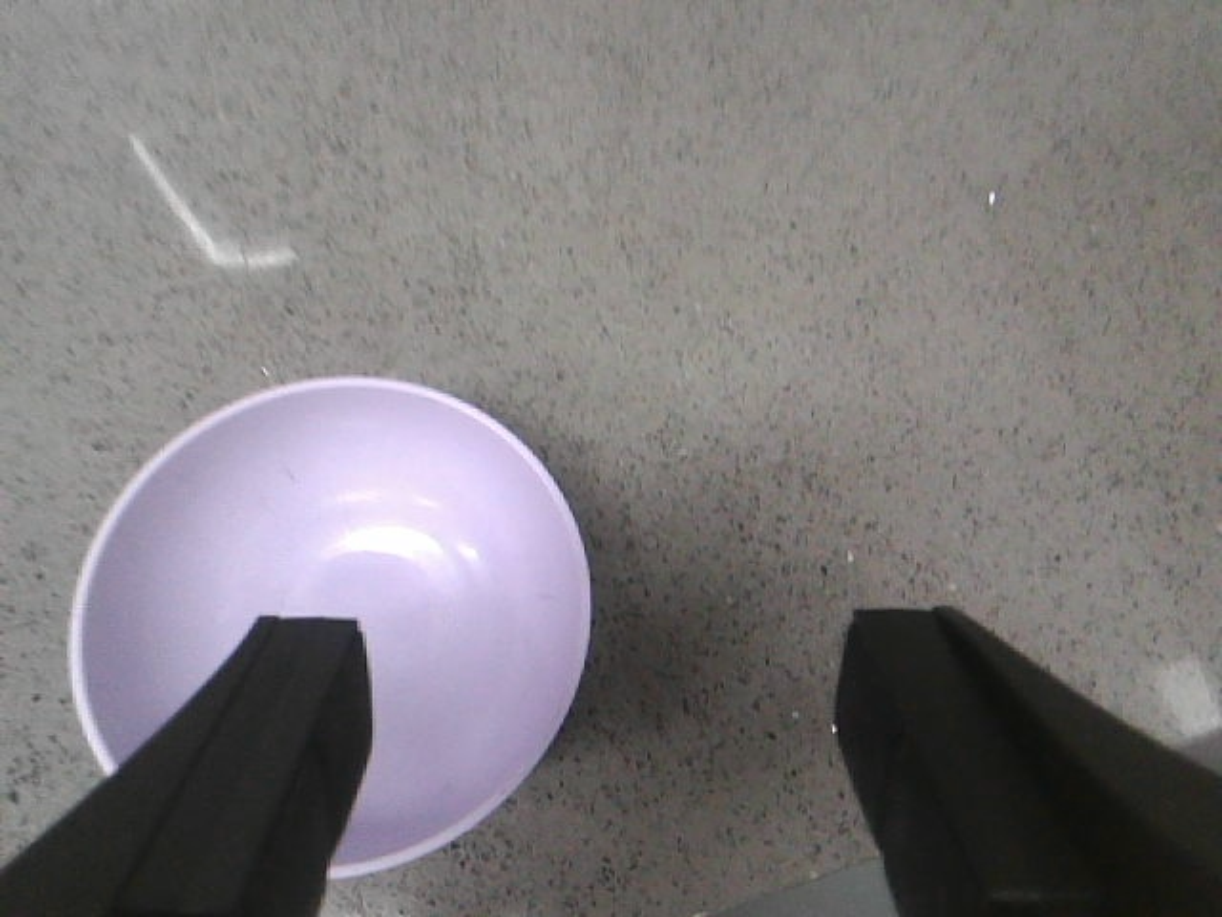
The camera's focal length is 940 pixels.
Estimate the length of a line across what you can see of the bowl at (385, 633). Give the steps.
Actual size ~ 13.1 cm
Opposite edges: (116, 506), (561, 716)
Size in pixels = sqrt((561 - 116)**2 + (716 - 506)**2) = 492 px
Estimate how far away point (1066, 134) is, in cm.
42.7
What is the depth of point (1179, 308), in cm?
40.1
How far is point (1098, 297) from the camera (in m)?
0.40
